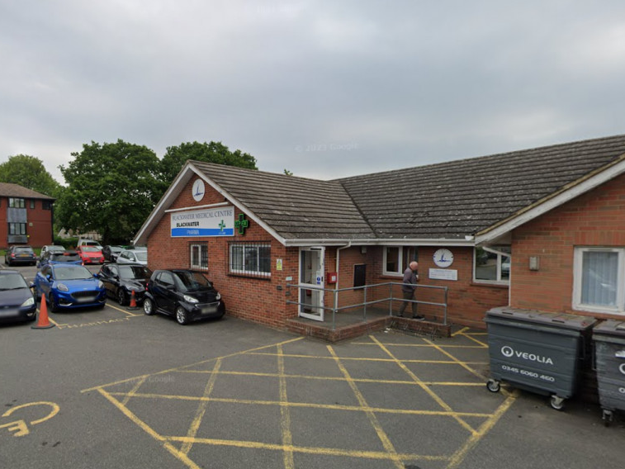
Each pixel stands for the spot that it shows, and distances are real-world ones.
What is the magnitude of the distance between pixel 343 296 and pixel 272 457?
7.46 meters

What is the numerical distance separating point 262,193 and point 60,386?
7174 millimetres

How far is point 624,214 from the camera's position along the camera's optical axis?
212 inches

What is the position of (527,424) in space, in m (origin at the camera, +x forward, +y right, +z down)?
(4.69, 2.94, 2.59)

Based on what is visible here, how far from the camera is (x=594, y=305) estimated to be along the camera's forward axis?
5.65 m

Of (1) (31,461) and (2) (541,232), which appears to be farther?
(2) (541,232)

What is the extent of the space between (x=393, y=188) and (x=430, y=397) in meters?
10.1

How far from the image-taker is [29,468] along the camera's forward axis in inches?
161

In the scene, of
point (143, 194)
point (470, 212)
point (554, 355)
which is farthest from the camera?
point (143, 194)

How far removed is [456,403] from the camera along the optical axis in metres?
5.39

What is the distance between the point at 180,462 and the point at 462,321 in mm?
8245

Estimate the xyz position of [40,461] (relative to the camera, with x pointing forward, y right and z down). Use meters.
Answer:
(4.21, -2.94, 2.47)

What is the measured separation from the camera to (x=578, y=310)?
577 cm

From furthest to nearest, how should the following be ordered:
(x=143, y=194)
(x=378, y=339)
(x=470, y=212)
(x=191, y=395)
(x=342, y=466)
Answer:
(x=143, y=194), (x=470, y=212), (x=378, y=339), (x=191, y=395), (x=342, y=466)

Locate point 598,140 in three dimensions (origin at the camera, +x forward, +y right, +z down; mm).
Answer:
(10661, 8919, -2911)

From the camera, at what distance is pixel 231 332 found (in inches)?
387

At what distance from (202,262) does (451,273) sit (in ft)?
27.9

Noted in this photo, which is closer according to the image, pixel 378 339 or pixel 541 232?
pixel 541 232

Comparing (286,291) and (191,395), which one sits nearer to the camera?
(191,395)

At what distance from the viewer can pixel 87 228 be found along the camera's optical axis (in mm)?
37184

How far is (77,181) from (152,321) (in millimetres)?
30523

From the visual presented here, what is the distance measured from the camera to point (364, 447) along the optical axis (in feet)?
14.2

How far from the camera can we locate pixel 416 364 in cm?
712
